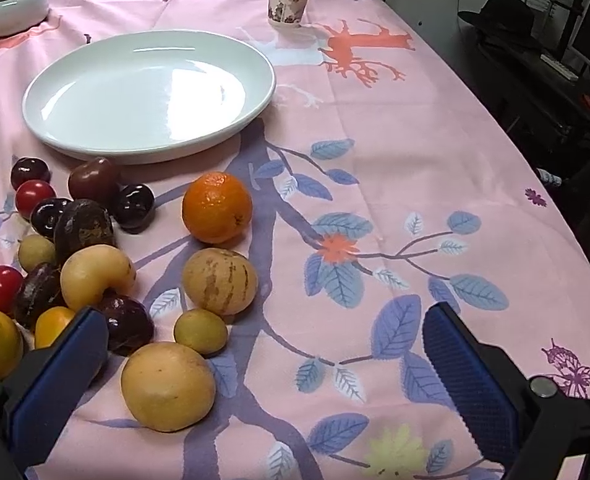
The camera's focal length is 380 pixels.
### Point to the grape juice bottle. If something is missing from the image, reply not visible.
not visible

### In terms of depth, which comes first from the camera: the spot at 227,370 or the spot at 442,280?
The spot at 227,370.

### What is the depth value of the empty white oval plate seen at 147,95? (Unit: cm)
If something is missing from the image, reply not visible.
Approx. 34.7cm.

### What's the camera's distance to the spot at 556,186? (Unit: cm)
Approx. 64.8cm.

